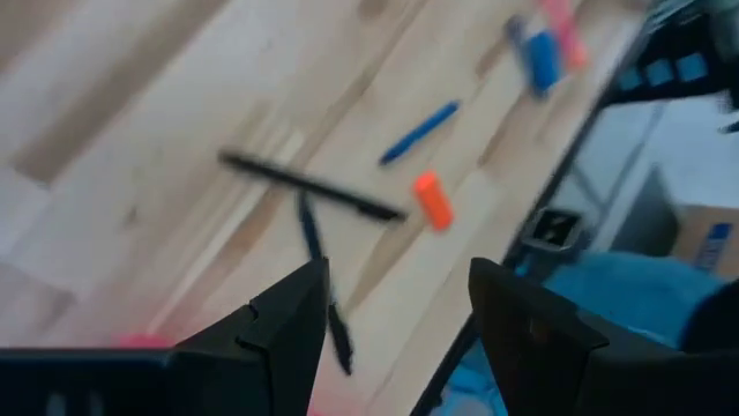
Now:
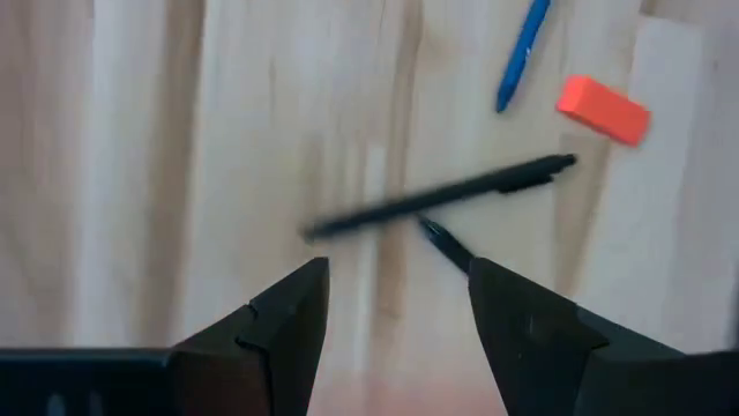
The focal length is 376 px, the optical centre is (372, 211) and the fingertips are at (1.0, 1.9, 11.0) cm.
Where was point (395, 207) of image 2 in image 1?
[289, 178]
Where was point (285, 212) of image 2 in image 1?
[216, 134]
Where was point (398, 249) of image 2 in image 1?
[275, 205]
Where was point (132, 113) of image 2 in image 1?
out of view
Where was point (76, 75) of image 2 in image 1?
out of view
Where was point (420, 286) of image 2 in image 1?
[274, 238]
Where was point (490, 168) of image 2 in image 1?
[358, 194]
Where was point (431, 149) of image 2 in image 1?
[332, 158]
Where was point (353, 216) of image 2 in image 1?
[259, 166]
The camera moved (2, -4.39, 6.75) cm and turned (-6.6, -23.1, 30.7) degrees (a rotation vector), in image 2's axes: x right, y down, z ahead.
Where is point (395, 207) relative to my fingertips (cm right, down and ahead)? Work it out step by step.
In image 1: (289, 178)
Lens distortion: small
Without the rotation = (289, 178) rotated by (6.6, 23.1, -30.7) degrees = (419, 143)
Shift in y = 143 - 207 = -64 px
Pixels from centre = 143 - 211 = -68 px
Depth = (focal length * move down - pixels from centre * move ahead) / shift = (376 * (-4.39) - (-68) * 6.75) / (-64) = (-1650.64 - (-459)) / (-64) = -1191.64 / (-64) = 18.6 cm
Right of the camera = (x - centre x) * depth / focal length = (395 - 372) * 18.6 / 376 = 1.1 cm
Down from the camera = (y - centre y) * depth / focal length = (207 - 211) * 18.6 / 376 = -0.2 cm
From the fingertips = (right, down, depth) - fingertips = (1.1, -0.2, 18.6) - (1.0, 1.9, 11.0) = (0.1, -2.1, 7.6) cm
If I closed now, would that point be between the fingertips? no
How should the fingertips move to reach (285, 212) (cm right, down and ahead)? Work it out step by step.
In image 1: (216, 134)
Lens distortion: small
Without the rotation = (216, 134) rotated by (6.6, 23.1, -30.7) degrees = (341, 145)
Shift in y = 145 - 212 = -67 px
Pixels from centre = 145 - 211 = -66 px
Depth = (focal length * move down - pixels from centre * move ahead) / shift = (376 * (-4.39) - (-66) * 6.75) / (-67) = (-1650.64 - (-445.5)) / (-67) = -1205.14 / (-67) = 18.0 cm
Right of the camera = (x - centre x) * depth / focal length = (285 - 372) * 18.0 / 376 = -4.2 cm
Down from the camera = (y - centre y) * depth / focal length = (212 - 211) * 18.0 / 376 = 0.0 cm
From the fingertips = (right, down, depth) - fingertips = (-4.2, 0.0, 18.0) - (1.0, 1.9, 11.0) = (-5.2, -1.9, 7.0) cm
If I closed now, would that point be between the fingertips? no
